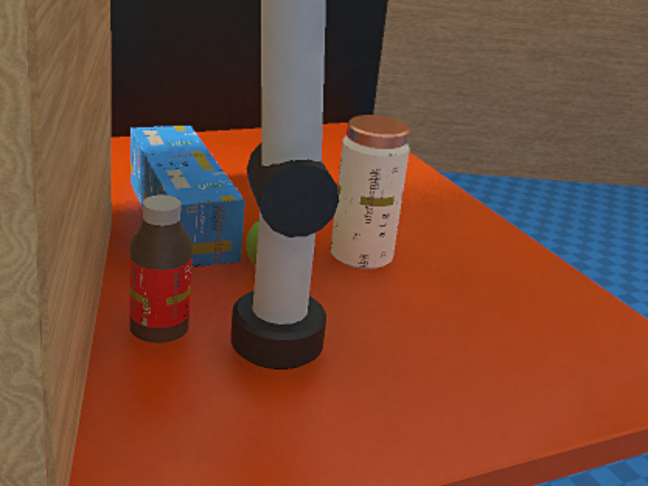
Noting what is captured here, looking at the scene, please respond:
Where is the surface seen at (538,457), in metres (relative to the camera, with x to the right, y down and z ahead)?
(0.154, 0.154, 0.610)

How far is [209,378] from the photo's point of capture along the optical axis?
647 mm

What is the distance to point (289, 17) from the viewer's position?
547 mm

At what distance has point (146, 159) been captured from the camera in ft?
2.803

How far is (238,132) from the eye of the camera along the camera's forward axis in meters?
1.151

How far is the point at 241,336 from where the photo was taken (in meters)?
0.662

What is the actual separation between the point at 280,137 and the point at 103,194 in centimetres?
22.8

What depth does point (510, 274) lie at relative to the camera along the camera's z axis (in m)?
0.854

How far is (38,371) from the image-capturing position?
42.2 centimetres

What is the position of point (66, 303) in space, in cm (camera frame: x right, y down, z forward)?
(-15.5, 3.6, 48.6)

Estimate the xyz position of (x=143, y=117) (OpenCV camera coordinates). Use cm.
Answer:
(-24.6, -17.2, 109.3)

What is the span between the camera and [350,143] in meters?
0.780

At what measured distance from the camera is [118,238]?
0.836 metres
